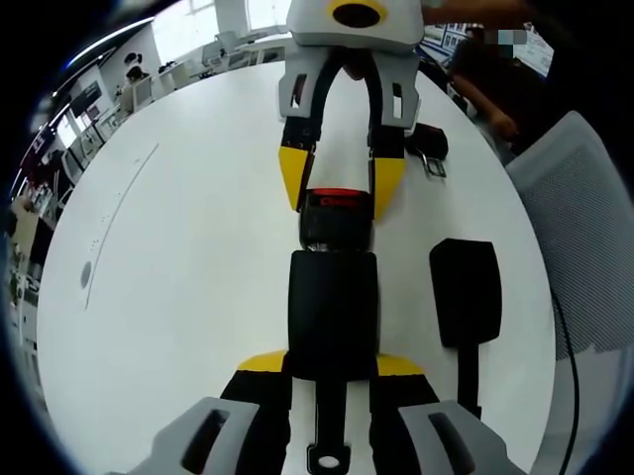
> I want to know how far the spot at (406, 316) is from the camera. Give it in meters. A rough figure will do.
0.14
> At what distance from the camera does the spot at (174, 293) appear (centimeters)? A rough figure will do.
14
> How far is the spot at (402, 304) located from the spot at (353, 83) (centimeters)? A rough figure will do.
40
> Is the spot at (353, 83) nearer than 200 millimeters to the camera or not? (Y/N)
N
